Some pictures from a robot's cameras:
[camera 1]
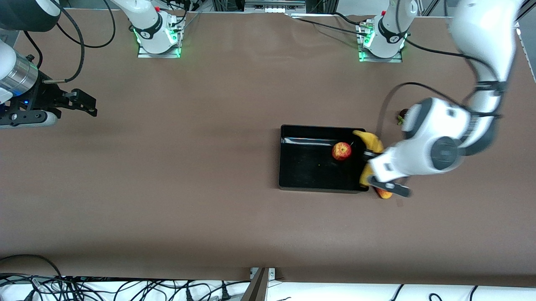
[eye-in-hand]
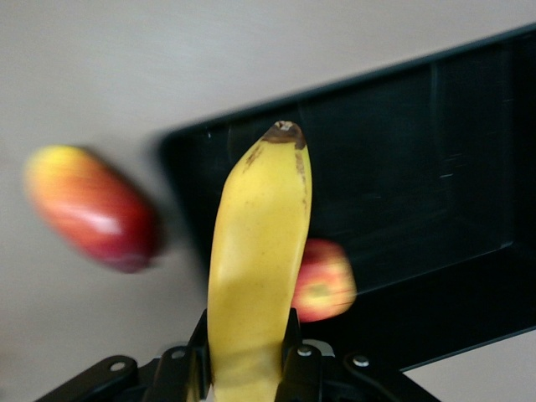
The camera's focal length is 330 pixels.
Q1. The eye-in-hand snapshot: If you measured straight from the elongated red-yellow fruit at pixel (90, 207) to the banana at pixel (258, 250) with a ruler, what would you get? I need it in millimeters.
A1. 176

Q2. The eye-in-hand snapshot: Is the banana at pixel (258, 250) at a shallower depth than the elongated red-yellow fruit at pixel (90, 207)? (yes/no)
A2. yes

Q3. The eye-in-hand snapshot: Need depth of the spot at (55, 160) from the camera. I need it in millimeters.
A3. 244

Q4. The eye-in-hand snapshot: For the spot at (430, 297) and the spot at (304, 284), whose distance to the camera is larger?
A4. spot at (430, 297)

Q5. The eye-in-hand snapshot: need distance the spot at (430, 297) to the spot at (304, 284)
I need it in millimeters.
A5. 150

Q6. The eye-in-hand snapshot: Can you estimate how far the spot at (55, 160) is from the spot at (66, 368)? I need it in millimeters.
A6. 242

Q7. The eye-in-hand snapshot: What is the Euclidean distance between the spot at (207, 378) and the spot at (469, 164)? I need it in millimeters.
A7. 320

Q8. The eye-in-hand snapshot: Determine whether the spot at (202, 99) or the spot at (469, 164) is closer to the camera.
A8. spot at (202, 99)

